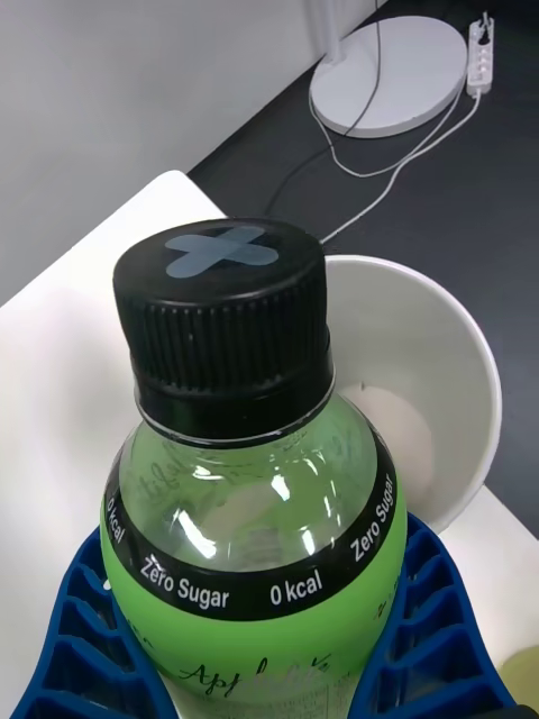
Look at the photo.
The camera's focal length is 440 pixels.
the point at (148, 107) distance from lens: 4.9 feet
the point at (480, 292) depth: 4.1 feet
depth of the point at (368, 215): 4.8 feet
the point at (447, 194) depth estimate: 4.6 feet
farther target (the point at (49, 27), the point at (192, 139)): the point at (192, 139)
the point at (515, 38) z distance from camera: 5.1 feet
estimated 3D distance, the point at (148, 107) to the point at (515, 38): 4.4 feet
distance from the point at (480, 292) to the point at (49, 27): 4.6 feet
